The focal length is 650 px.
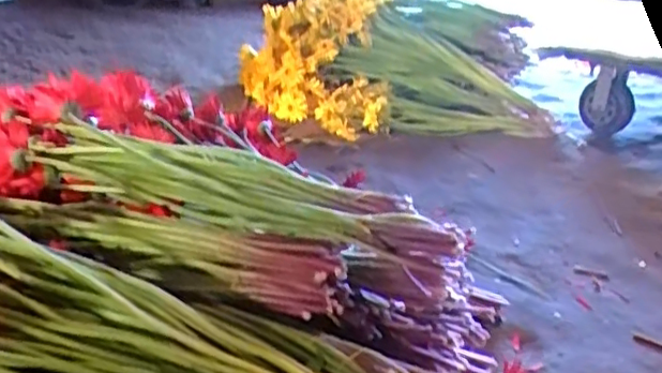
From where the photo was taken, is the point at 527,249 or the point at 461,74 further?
the point at 461,74

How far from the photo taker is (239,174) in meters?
0.689

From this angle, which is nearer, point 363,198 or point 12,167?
point 363,198

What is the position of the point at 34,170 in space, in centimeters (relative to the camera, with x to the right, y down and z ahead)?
(-34.9, -1.8, 76.4)

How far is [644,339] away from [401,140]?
762mm

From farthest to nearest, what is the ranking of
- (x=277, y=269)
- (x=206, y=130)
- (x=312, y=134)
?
(x=312, y=134) > (x=206, y=130) > (x=277, y=269)

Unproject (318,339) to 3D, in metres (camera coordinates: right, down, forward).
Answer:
(-0.010, 0.128, 0.543)

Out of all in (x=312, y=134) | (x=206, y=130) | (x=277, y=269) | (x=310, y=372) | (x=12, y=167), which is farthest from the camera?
(x=312, y=134)

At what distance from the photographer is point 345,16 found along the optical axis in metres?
1.764

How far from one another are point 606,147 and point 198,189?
1220 millimetres

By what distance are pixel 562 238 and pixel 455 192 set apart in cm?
22.9

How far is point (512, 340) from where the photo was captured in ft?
2.950

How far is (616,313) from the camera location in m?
0.963

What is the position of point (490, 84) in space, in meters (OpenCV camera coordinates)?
(0.424, -0.272, 1.726)

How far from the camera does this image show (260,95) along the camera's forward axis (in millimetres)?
1704

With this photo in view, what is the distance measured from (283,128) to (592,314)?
36.51 inches

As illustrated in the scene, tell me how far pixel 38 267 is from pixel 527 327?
0.649 metres

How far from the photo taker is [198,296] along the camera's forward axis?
634 millimetres

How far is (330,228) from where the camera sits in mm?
604

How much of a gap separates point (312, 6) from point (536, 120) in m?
0.678

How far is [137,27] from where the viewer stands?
2135 mm

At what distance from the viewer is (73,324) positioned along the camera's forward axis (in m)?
0.559

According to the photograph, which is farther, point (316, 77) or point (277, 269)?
point (316, 77)
